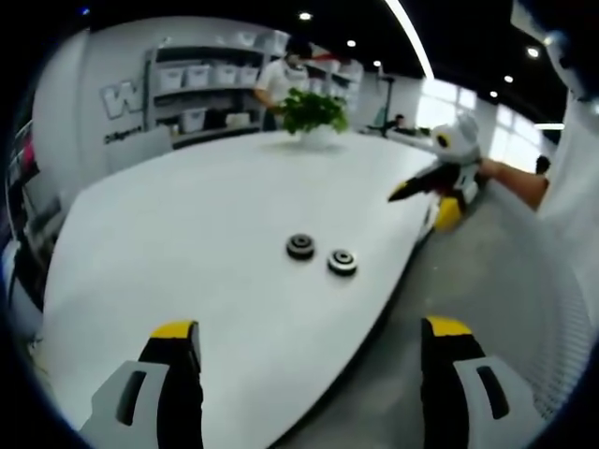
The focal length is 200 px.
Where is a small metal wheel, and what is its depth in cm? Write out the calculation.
Position in the image: (300, 243)
Edges: (286, 246), (314, 246)
Size in pixels = 314 - 286 = 28 px
Physical size: about 3.9 cm
Distance from the camera = focal length * physical size / size in pixels = 200 * 3.9 / 28 = 27.9 cm
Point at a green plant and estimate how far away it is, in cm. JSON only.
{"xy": [306, 111], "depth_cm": 76.9}
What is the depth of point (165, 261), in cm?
25.5
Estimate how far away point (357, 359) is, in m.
0.180
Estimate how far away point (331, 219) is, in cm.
38.4
